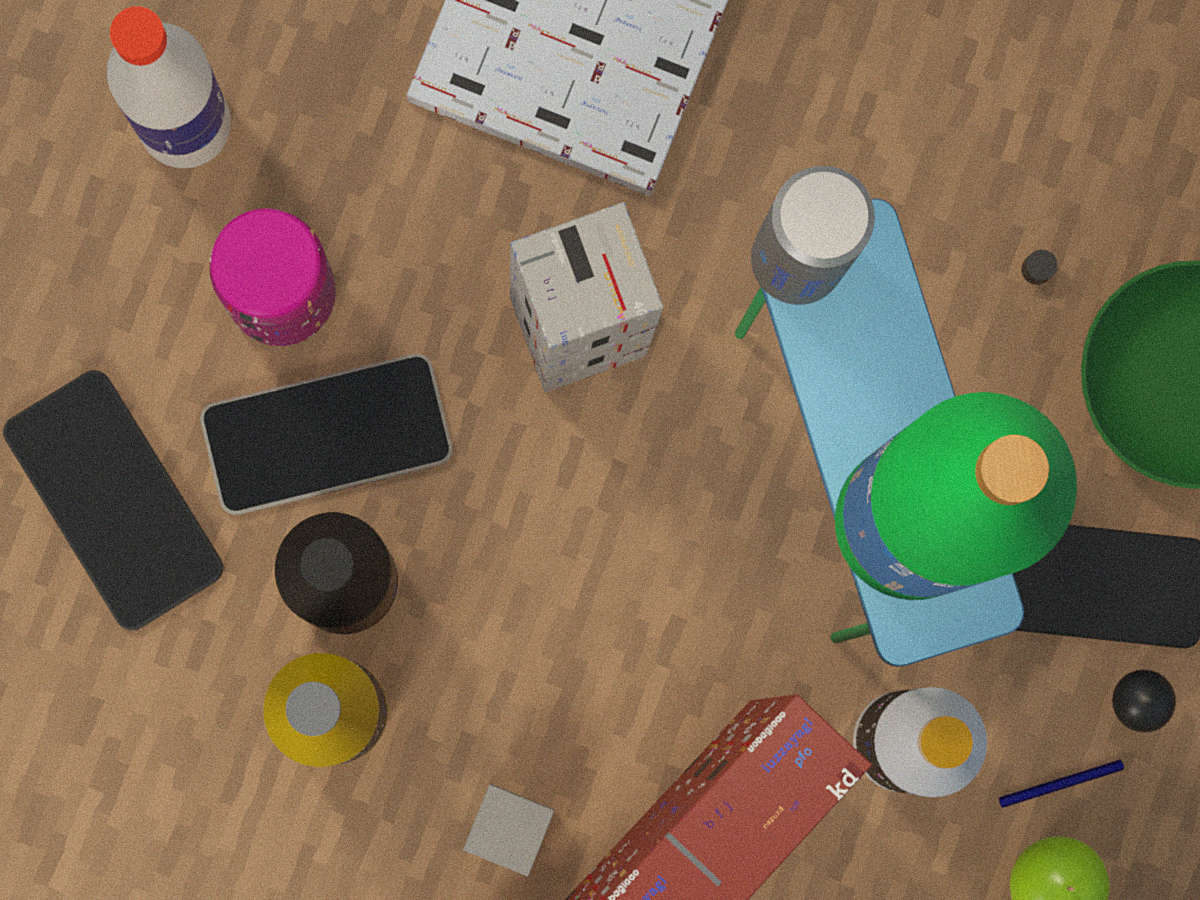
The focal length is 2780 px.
Distance from the block @ 509,829 to point 758,751? In meters, please. Round it. Leave out the unit.
=> 0.3
How far apart, point to point, are the bottle @ 324,710 and the phone @ 326,434? In meters, please. Round it. Leave out the unit.
=> 0.3
How far is the block @ 509,829 from me, looking through this camera? In meters, please. Round it. Leave out the unit.
=> 1.7
Tell me the distance between point 368,554 and point 146,130. In meters, please. Round it. Leave out the unit.
=> 0.3
Tell me how far into the scene point 829,559 sits, measured from the camera. In meters, please. Round it. Leave out the unit.
=> 1.8
Point 142,604 or point 758,751: which one is nearer the camera?
=> point 758,751
Compute the depth of the bottle @ 324,710 in camera coordinates. In meters, please. Round it. Leave out the unit.
=> 1.5
